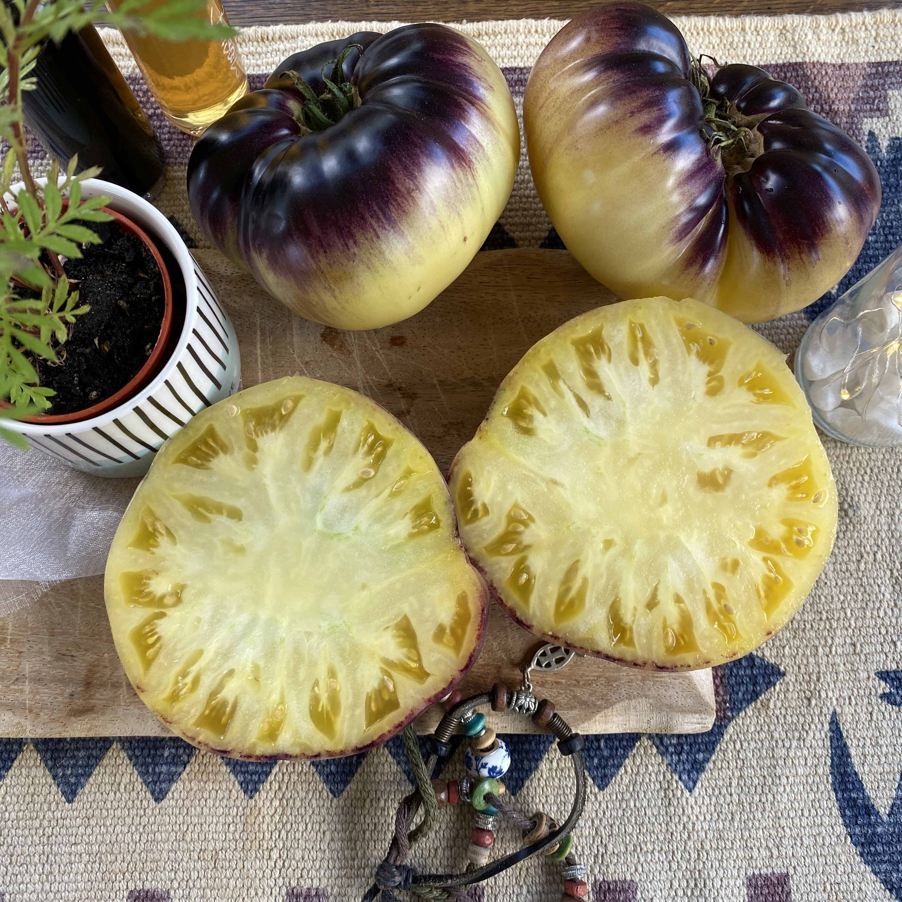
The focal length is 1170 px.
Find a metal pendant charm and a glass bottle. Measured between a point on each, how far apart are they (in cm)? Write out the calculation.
Metal pendant charm: at (544, 665), depth ≈ 38.3 cm
Glass bottle: at (92, 114), depth ≈ 39.2 cm
Gap across the image ≈ 23.8 cm
Depth gap = 39.2 − 38.3 = 0.9 cm
Total distance = √(gap across the image² + depth gap²) = √(23.8² + 0.9²) = 23.8 cm
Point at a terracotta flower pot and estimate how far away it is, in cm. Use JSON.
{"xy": [155, 353], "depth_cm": 34.2}
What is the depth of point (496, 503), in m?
0.36
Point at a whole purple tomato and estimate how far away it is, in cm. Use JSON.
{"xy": [361, 173], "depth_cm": 33.8}
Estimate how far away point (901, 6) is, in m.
0.46
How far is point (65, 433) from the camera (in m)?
0.34
